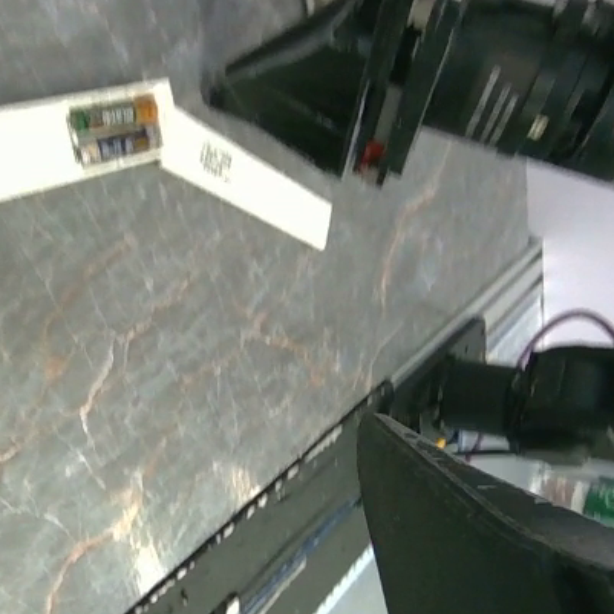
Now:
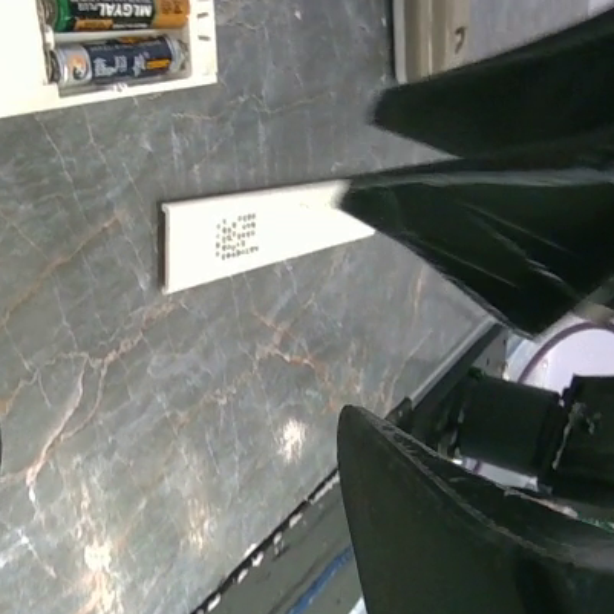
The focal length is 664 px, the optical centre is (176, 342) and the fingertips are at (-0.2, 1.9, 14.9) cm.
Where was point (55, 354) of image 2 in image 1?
[94, 332]
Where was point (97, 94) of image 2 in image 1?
[105, 167]
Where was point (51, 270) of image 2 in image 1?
[87, 277]
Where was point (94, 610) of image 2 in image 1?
[135, 518]
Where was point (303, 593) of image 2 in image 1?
[309, 535]
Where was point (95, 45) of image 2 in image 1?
[102, 139]
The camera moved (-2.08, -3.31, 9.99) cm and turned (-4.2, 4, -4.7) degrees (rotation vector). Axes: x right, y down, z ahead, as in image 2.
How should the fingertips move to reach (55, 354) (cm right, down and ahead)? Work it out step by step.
Match in image 1: (94, 332)
Lens distortion: small
Without the rotation = (94, 332) rotated by (4.2, -4, 4.7) degrees = (49, 274)
Parallax in y = 274 − 354 = -80 px
Pixels from centre = 274 − 342 = -68 px
Depth = (focal length × move down − pixels from centre × move ahead) ÷ parallax = (664 × (-3.31) − (-68) × 9.99) ÷ (-80) = (-2197.84 − (-679.32)) ÷ (-80) = -1518.52 ÷ (-80) = 19.0 cm
Right of the camera = (x − centre x) × depth ÷ focal length = (55 − 176) × 19.0 ÷ 664 = -3.5 cm
Down from the camera = (y − centre y) × depth ÷ focal length = (354 − 342) × 19.0 ÷ 664 = 0.3 cm
From the fingertips = (right, down, depth) − fingertips = (-3.5, 0.3, 19.0) − (-0.2, 1.9, 14.9) = (-3.3, -1.6, 4.1) cm
Between the fingers? no
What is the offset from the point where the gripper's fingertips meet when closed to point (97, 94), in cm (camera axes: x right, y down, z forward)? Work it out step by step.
Match in image 1: (105, 167)
Lens distortion: small
Without the rotation = (105, 167) rotated by (4.2, -4, 4.7) degrees = (73, 105)
Parallax in x = 73 − 97 = -24 px
Pixels from centre = 73 − 176 = -103 px
Depth = (focal length × move right − pixels from centre × move ahead) ÷ parallax = (664 × (-2.08) − (-103) × 9.99) ÷ (-24) = (-1381.12 − (-1028.97)) ÷ (-24) = -352.15 ÷ (-24) = 14.7 cm
Right of the camera = (x − centre x) × depth ÷ focal length = (97 − 176) × 14.7 ÷ 664 = -1.7 cm
Down from the camera = (y − centre y) × depth ÷ focal length = (94 − 342) × 14.7 ÷ 664 = -5.5 cm
From the fingertips = (right, down, depth) − fingertips = (-1.7, -5.5, 14.7) − (-0.2, 1.9, 14.9) = (-1.5, -7.4, -0.2) cm
Between the fingers? no
